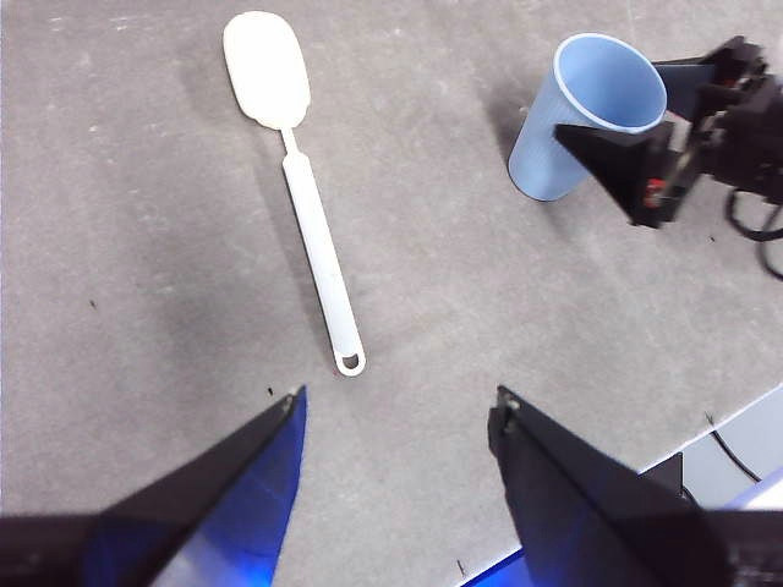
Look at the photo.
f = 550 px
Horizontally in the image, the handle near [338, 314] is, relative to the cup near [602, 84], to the left.
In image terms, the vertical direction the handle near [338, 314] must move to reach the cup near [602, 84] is up.
